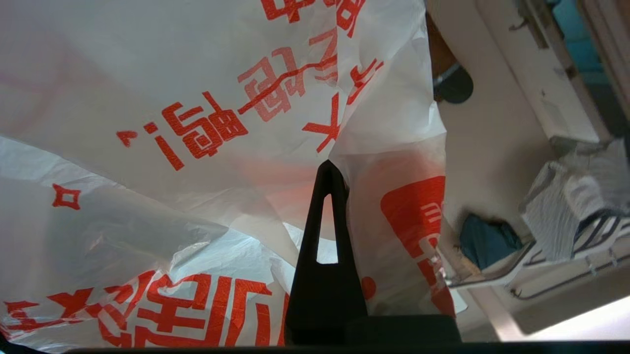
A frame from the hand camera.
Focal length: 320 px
How far from the camera would you say the spot at (464, 89) is? (Unit: centimetres) Answer: It's roughly 93.5 centimetres from the lens.
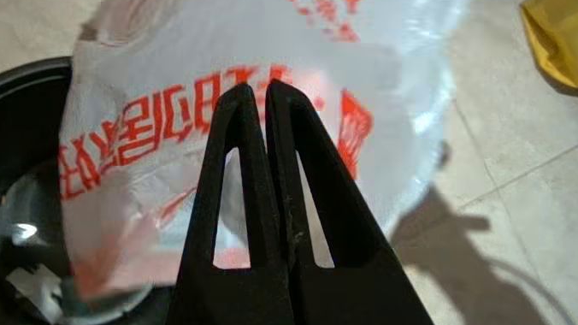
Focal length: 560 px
How far from the camera would you say the spot at (9, 32) is? (Unit: centimetres) Answer: It's roughly 61.6 centimetres from the lens.
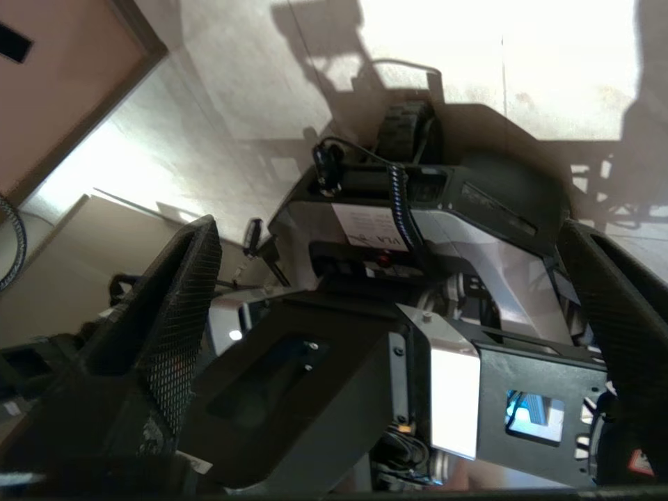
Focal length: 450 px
How far from the camera would you say the spot at (502, 55) is? (Unit: centimetres) Answer: It's roughly 61.4 centimetres from the lens.
